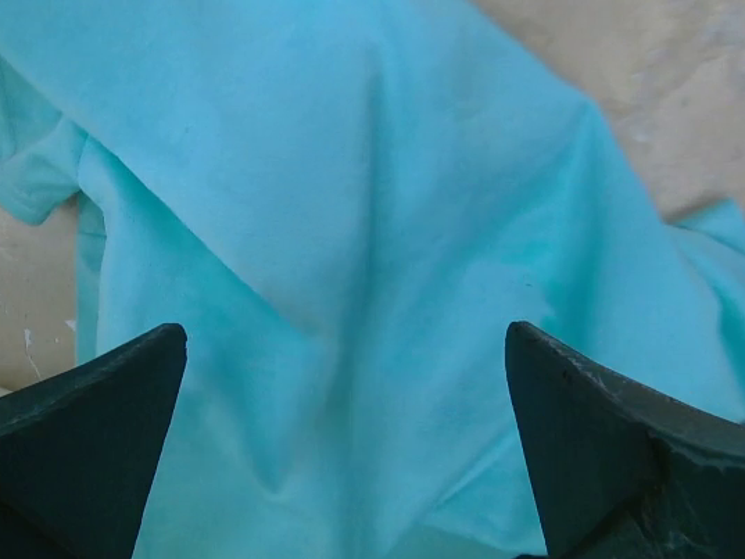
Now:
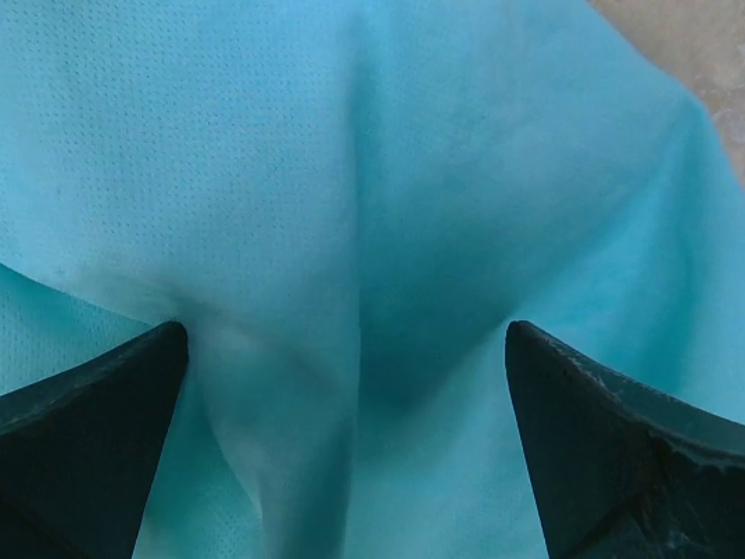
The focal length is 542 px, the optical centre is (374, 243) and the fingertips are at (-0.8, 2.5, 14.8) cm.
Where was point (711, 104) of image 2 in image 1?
[615, 114]
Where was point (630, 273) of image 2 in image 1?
[557, 228]
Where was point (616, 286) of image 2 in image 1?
[548, 237]
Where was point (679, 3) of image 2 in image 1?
[589, 46]
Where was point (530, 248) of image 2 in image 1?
[486, 197]
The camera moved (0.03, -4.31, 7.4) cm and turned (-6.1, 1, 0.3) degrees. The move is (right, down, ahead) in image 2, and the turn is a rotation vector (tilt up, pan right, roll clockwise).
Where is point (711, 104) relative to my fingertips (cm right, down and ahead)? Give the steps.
In image 1: (615, 114)
Lens distortion: small
Corrected for the turn = (615, 114) rotated by (6.1, -1, -0.3) degrees = (610, 51)
Disparity in x = 610 - 711 = -101 px
Pixels from centre = 610 - 374 = 236 px
Depth = (focal length * move right - pixels from centre * move ahead) / disparity = (542 * 0.03 - 236 * 7.4) / (-101) = (16.26 - 1746.4) / (-101) = -1730.14 / (-101) = 17.1 cm
Right of the camera: about 10.8 cm
Down from the camera: about -4.4 cm
Offset = (right, down, depth) - fingertips = (10.8, -4.4, 17.1) - (-0.8, 2.5, 14.8) = (11.6, -6.9, 2.3) cm
Between the fingers? no
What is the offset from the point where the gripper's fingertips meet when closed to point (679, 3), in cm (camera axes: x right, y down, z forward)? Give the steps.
In image 1: (589, 46)
Lens distortion: small
Corrected for the turn = (589, 46) rotated by (6.1, -1, -0.3) degrees = (587, -22)
Disparity in x = 587 - 679 = -92 px
Pixels from centre = 587 - 374 = 213 px
Depth = (focal length * move right - pixels from centre * move ahead) / disparity = (542 * 0.03 - 213 * 7.4) / (-92) = (16.26 - 1576.2) / (-92) = -1559.94 / (-92) = 17.0 cm
Right of the camera: about 9.7 cm
Down from the camera: about -7.6 cm
Offset = (right, down, depth) - fingertips = (9.7, -7.6, 17.0) - (-0.8, 2.5, 14.8) = (10.5, -10.1, 2.2) cm
Between the fingers? no
